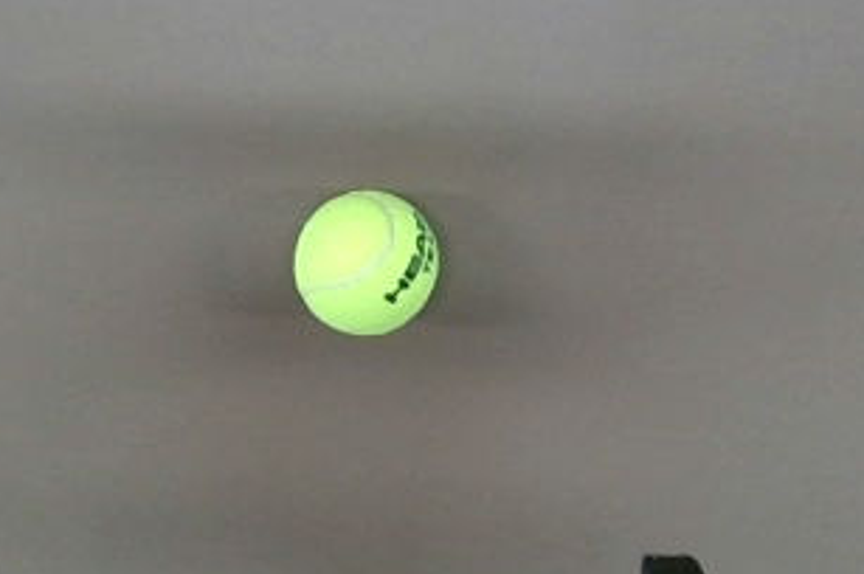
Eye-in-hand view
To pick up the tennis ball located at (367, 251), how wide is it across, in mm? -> About 62 millimeters.
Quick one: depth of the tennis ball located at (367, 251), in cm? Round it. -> About 47 centimeters.
